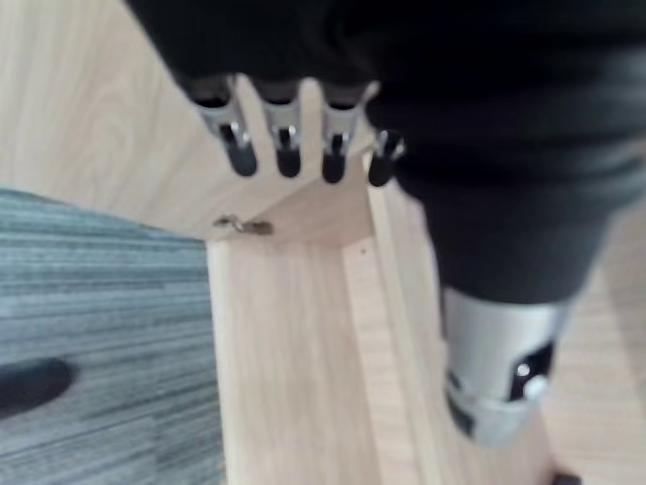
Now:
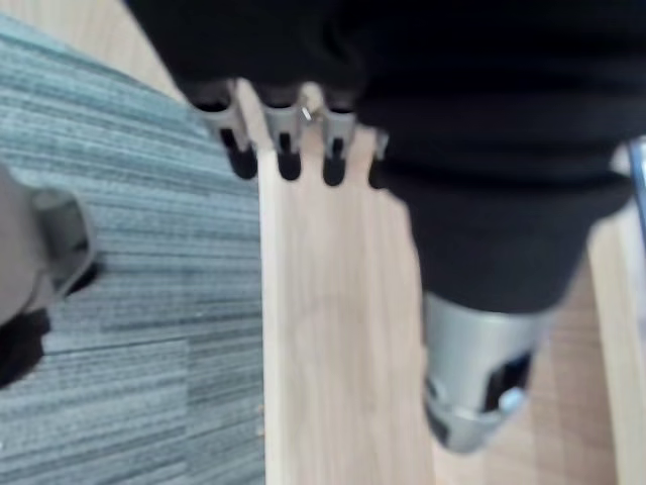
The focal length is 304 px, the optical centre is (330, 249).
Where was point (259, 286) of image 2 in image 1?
[213, 357]
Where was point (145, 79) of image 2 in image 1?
[104, 211]
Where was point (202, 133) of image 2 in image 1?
[155, 235]
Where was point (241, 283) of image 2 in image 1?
[197, 357]
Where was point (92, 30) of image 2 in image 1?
[58, 189]
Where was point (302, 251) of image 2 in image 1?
[247, 323]
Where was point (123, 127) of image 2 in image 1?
[86, 245]
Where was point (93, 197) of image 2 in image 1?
[64, 309]
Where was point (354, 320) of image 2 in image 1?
[299, 374]
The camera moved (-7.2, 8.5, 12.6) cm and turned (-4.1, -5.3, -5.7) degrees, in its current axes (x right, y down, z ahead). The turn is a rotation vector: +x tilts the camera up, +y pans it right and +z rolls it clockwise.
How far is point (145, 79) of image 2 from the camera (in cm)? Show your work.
Same point in image 1: (104, 211)
Lens distortion: small
Corrected for the turn = (104, 211) rotated by (4.1, 5.3, 5.7) degrees = (148, 172)
Disparity in y = 172 − 79 = 93 px
Pixels from centre = 172 − 249 = -77 px
Depth = (focal length × move down − pixels from centre × move ahead) ÷ disparity = (304 × 8.5 − (-77) × 12.6) ÷ 93 = (2584 − (-970.2)) ÷ 93 = 3554.2 ÷ 93 = 38.2 cm
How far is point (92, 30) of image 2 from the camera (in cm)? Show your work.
Same point in image 1: (58, 189)
Lens distortion: small
Corrected for the turn = (58, 189) rotated by (4.1, 5.3, 5.7) degrees = (108, 147)
Disparity in y = 147 − 30 = 117 px
Pixels from centre = 147 − 249 = -102 px
Depth = (focal length × move down − pixels from centre × move ahead) ÷ disparity = (304 × 8.5 − (-102) × 12.6) ÷ 117 = (2584 − (-1285.2)) ÷ 117 = 3869.2 ÷ 117 = 33.1 cm
